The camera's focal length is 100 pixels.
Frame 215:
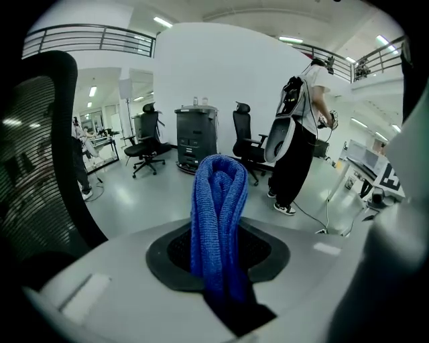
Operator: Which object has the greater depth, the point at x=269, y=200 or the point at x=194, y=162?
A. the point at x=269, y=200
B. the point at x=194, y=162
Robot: B. the point at x=194, y=162
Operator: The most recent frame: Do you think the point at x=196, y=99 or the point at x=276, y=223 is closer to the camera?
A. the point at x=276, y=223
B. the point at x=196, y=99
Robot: A. the point at x=276, y=223
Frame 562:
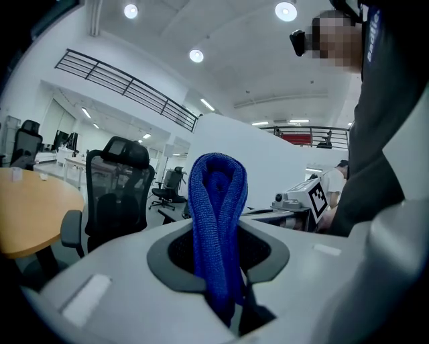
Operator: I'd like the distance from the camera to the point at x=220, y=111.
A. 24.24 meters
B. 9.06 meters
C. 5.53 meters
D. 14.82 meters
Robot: C. 5.53 meters
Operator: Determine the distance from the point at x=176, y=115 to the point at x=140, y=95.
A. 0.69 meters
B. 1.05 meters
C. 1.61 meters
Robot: C. 1.61 meters
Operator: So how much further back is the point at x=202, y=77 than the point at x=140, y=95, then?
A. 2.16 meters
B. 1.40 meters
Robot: B. 1.40 meters
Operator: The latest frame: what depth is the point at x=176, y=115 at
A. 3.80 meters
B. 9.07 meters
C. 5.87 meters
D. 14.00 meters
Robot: A. 3.80 meters
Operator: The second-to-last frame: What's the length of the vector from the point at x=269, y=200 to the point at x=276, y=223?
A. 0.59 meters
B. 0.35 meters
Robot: B. 0.35 meters
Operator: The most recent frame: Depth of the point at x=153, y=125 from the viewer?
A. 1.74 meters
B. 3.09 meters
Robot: B. 3.09 meters
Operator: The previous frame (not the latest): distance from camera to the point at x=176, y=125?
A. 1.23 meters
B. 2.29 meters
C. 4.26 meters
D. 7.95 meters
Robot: B. 2.29 meters
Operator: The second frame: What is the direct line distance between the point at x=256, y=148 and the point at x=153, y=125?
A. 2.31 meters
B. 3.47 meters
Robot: B. 3.47 meters
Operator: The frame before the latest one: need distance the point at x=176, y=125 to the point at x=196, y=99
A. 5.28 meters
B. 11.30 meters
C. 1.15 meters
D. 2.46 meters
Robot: C. 1.15 meters
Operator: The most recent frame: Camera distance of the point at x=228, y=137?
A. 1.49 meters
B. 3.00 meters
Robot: B. 3.00 meters
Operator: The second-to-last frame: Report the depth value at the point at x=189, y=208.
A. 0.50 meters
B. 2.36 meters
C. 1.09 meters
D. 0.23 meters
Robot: C. 1.09 meters
